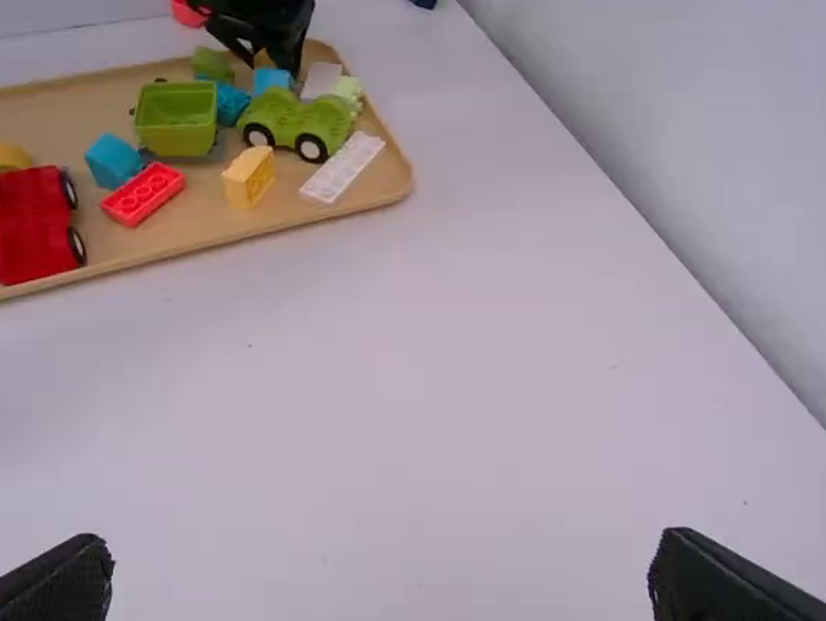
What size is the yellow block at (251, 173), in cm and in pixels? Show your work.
Actual size ≈ 5.4 cm
Edge pixels: (228, 200), (271, 151)
Size in the image = √((271 - 228)² + (200 - 151)²) = 65 px
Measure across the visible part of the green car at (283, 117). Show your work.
Actual size ≈ 9.0 cm
Edge pixels: (249, 107), (346, 136)
Size in the image = √((346 - 249)² + (136 - 107)²) = 101 px
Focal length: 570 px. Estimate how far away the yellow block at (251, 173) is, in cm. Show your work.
Distance = focal length × actual size / size in the image = 570 × 5.4 / 65 = 47.4 cm
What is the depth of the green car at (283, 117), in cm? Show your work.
Distance = focal length × actual size / size in the image = 570 × 9.0 / 101 = 50.8 cm
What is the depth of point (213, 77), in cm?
54.9
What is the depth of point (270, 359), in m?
0.391
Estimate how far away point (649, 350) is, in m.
0.409
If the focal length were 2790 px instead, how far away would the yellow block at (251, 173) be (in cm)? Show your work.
Distance = focal length × actual size / size in the image = 2790 × 5.4 / 65 = 231.8 cm
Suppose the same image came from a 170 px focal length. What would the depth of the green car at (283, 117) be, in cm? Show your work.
Distance = focal length × actual size / size in the image = 170 × 9.0 / 101 = 15.1 cm
